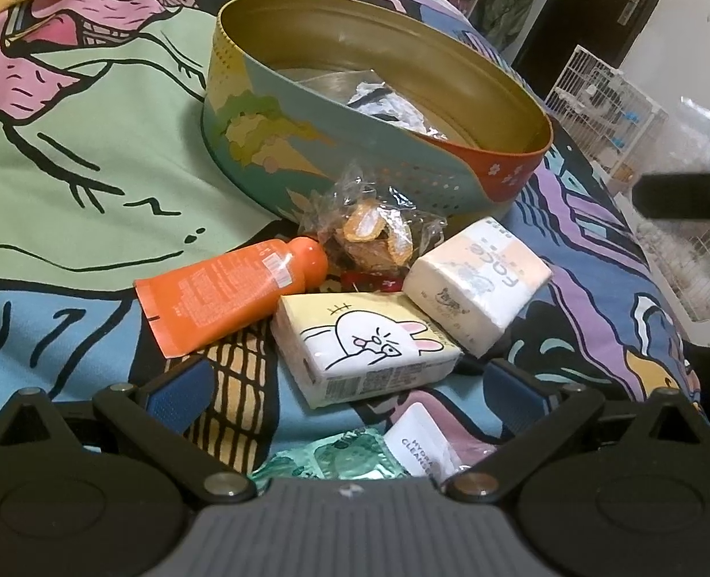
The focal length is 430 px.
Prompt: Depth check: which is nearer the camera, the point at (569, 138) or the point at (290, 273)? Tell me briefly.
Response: Looks like the point at (290, 273).

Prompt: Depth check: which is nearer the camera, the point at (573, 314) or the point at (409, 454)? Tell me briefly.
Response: Looks like the point at (409, 454).

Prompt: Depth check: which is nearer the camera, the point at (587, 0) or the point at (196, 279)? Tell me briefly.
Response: Looks like the point at (196, 279).

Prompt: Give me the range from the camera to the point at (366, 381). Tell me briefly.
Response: Close to 6.9 inches.

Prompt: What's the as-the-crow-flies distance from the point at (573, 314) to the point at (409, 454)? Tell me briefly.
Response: Just about 7.4 inches.

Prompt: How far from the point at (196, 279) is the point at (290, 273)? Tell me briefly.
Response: 1.8 inches

